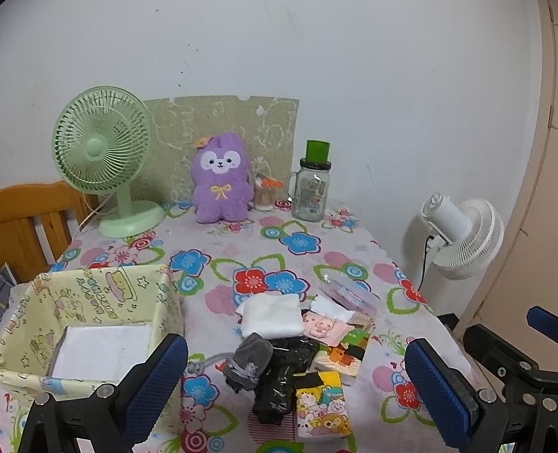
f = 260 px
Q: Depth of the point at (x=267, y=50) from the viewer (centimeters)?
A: As far as I can tell, the point at (x=267, y=50) is 54.7 cm from the camera.
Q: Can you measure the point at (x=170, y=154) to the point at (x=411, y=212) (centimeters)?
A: The point at (x=411, y=212) lies at a distance from the point at (x=170, y=154) of about 77.9 cm.
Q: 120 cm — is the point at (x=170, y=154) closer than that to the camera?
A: Yes
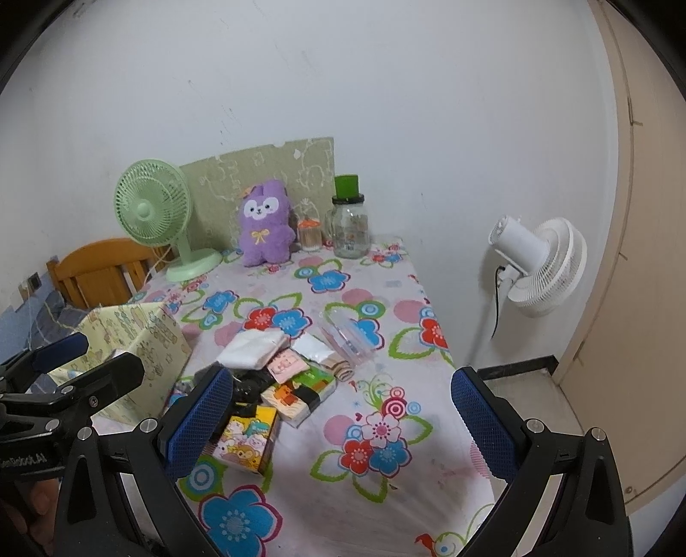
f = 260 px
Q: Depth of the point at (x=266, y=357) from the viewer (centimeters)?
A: As far as I can tell, the point at (x=266, y=357) is 31.1 cm from the camera.
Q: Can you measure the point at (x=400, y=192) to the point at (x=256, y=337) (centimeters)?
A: The point at (x=256, y=337) lies at a distance from the point at (x=400, y=192) of about 52.7 cm.
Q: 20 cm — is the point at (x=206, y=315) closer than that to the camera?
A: No
